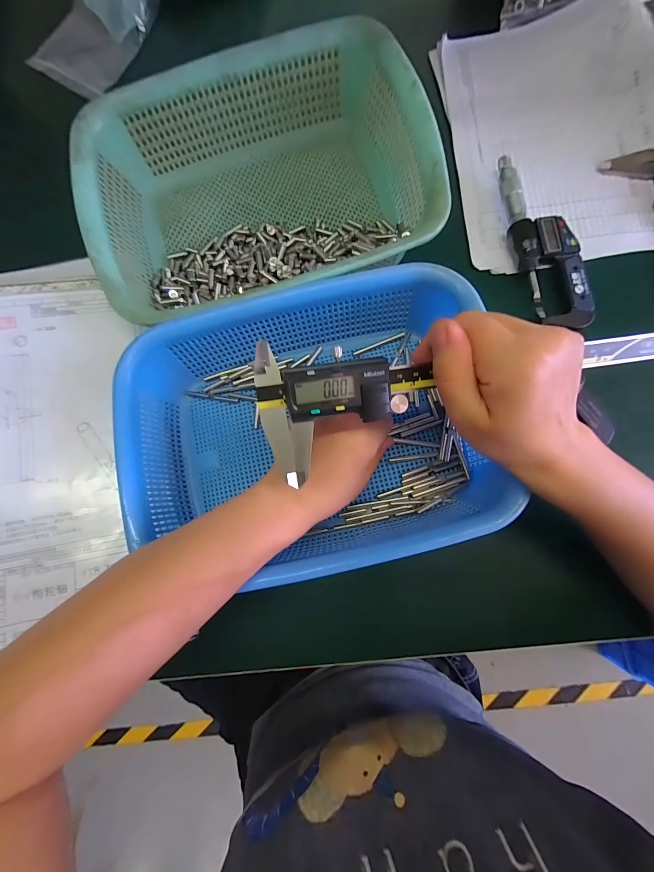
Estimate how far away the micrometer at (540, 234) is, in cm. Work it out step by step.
Endpoints: (508, 157), (578, 330)
Actual size ≈ 18.2 cm
Apparent size = sqrt((578 - 508)^2 + (330 - 157)^2) = 187 px
Focal length ≈ 320 px
Distance = focal length * actual size / apparent size = 320 * 18.2 / 187 = 31.1 cm
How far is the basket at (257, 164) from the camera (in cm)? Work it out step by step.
Endpoints: (76, 220), (439, 128)
Actual size ≈ 35.0 cm
Apparent size = sqrt((439 - 76)^2 + (220 - 128)^2) = 374 px
Distance = focal length * actual size / apparent size = 320 * 35.0 / 374 = 29.9 cm
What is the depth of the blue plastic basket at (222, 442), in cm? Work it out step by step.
Endpoints: (114, 398), (484, 309)
Actual size ≈ 31.6 cm
Apparent size = sqrt((484 - 114)^2 + (398 - 309)^2) = 381 px
Distance = focal length * actual size / apparent size = 320 * 31.6 / 381 = 26.5 cm
